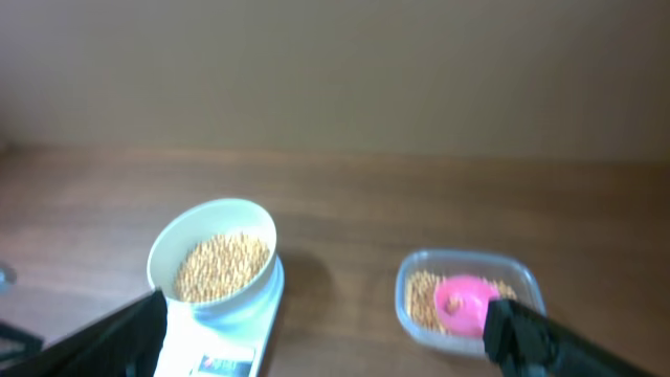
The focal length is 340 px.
left or right of the gripper, the white bowl near (224, 216)?
Answer: left
I need the approach-axis distance from the fingertips to the pink scoop near (464, 293). I need it in mm.
Answer: ~262 millimetres
Would a 170 millimetres advance of the TCP along its approach vector fall short of the white bowl near (224, 216)? Return a boolean.
Answer: true
Does the pink scoop near (464, 293) lie on the left-hand or right-hand side of the gripper?
Answer: right
